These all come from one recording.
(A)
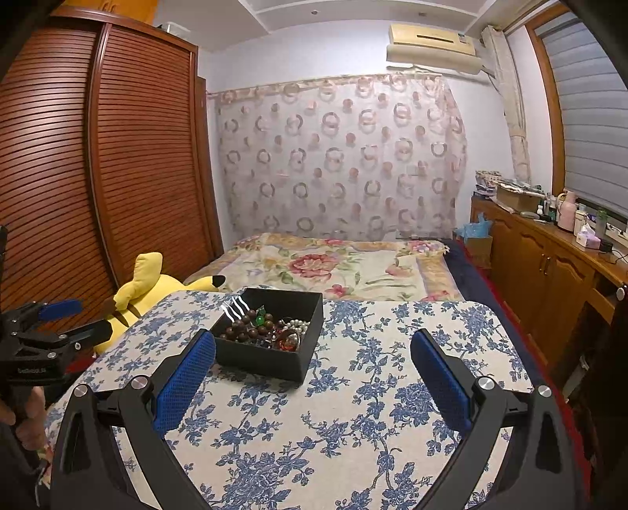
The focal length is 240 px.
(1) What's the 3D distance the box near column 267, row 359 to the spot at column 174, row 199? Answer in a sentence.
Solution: The actual distance between the box near column 267, row 359 and the spot at column 174, row 199 is close to 115.5 centimeters.
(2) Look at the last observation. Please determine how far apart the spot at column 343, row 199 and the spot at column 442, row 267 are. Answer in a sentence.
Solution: The 3D distance between the spot at column 343, row 199 and the spot at column 442, row 267 comes to 123.7 centimeters.
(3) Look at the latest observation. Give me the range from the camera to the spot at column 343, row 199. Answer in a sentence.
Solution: The photo places the spot at column 343, row 199 at a depth of 211.7 centimeters.
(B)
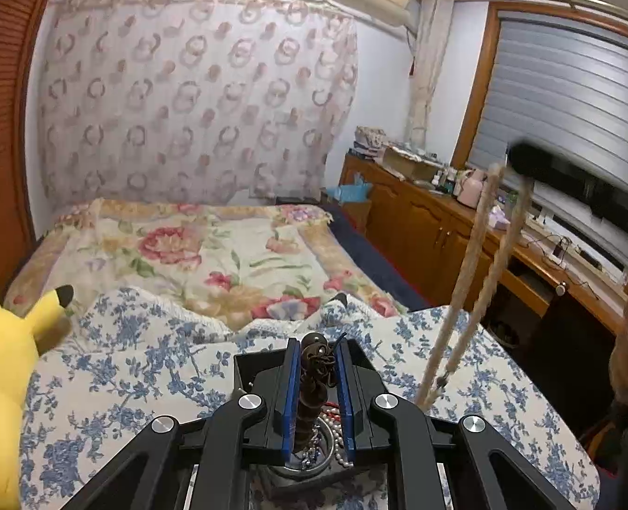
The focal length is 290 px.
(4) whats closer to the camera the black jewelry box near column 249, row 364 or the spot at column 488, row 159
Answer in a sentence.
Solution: Of the spot at column 488, row 159 and the black jewelry box near column 249, row 364, the one nearer the lens is the black jewelry box near column 249, row 364.
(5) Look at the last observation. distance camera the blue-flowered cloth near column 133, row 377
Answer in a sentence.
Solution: The blue-flowered cloth near column 133, row 377 lies at roughly 23.9 centimeters from the camera.
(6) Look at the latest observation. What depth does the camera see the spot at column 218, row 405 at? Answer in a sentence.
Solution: The distance between the lens and the spot at column 218, row 405 is 24.4 centimeters.
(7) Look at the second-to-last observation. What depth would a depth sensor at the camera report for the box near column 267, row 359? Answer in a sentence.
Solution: The camera sees the box near column 267, row 359 at a depth of 26.7 centimeters.
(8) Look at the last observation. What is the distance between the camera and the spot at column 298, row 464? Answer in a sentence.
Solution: In camera coordinates, the spot at column 298, row 464 has a depth of 17.3 centimeters.
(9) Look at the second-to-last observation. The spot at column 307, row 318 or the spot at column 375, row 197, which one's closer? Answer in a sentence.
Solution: Looking at the spot at column 375, row 197 and the spot at column 307, row 318, what sits nearer the lens is the spot at column 307, row 318.
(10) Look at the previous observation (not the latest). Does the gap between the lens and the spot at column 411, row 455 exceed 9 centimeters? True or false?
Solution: True
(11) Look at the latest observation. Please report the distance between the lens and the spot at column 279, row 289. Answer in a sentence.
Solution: From where the picture was taken, the spot at column 279, row 289 is about 89.0 centimeters away.
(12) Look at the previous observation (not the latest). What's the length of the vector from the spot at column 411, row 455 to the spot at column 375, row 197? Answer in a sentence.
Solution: The real-world distance between the spot at column 411, row 455 and the spot at column 375, row 197 is approximately 209.7 centimeters.
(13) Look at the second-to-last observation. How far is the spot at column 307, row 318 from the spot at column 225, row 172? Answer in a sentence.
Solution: Between the spot at column 307, row 318 and the spot at column 225, row 172, the distance is 225.5 centimeters.
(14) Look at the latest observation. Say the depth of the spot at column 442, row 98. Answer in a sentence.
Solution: The estimated depth of the spot at column 442, row 98 from the camera is 181.9 centimeters.
